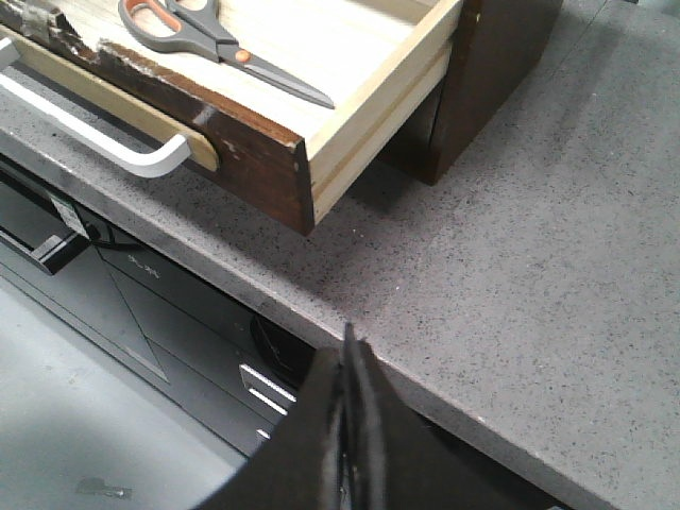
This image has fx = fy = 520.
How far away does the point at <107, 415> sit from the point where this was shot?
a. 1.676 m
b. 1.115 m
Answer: b.
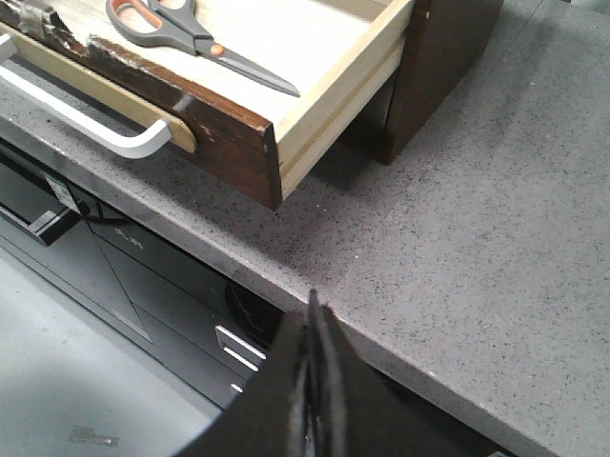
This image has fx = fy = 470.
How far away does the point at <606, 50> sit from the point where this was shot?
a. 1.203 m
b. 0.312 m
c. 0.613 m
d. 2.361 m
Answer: c.
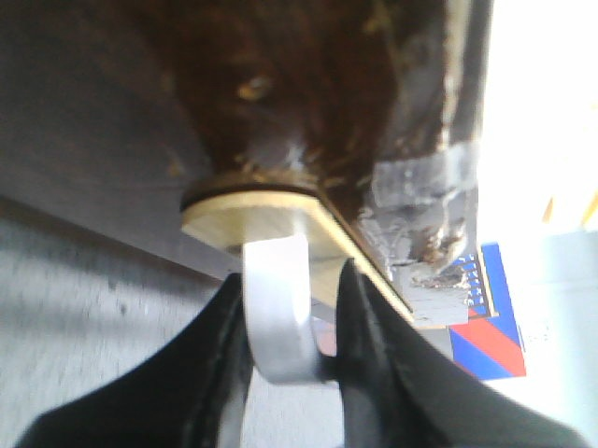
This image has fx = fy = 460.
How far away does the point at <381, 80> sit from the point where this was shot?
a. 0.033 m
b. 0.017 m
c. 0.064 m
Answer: c.
